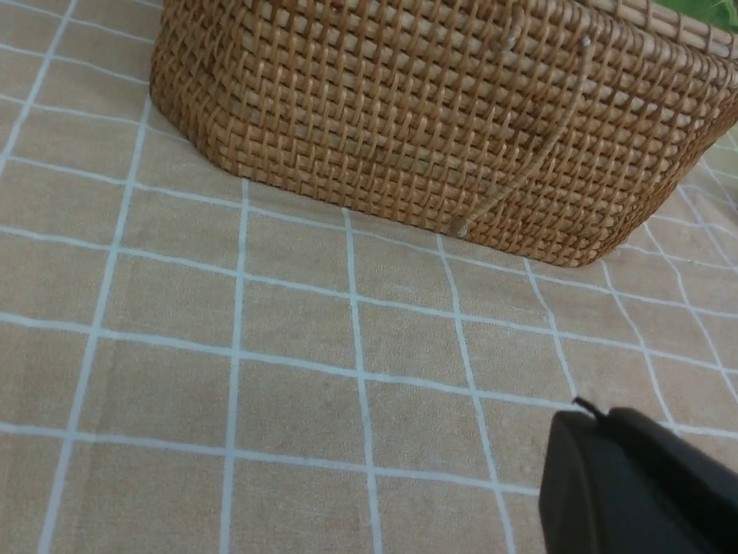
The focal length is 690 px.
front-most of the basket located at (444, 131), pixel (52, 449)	pixel (52, 449)
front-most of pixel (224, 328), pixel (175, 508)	pixel (175, 508)
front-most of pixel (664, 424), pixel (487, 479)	pixel (487, 479)
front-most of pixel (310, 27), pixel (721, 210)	pixel (310, 27)
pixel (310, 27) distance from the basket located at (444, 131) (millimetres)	67
